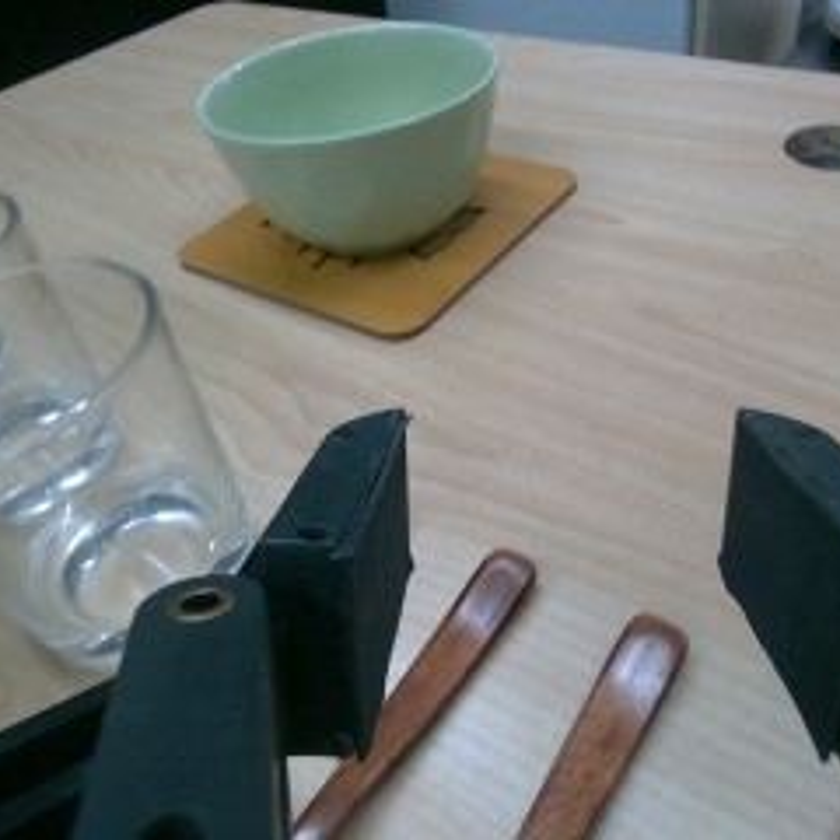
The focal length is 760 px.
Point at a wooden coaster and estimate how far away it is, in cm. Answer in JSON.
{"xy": [386, 295], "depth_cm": 30.5}
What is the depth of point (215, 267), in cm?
33.5
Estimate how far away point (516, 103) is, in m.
0.44
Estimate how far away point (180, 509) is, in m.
0.19
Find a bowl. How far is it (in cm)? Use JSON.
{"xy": [362, 110], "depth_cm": 36.1}
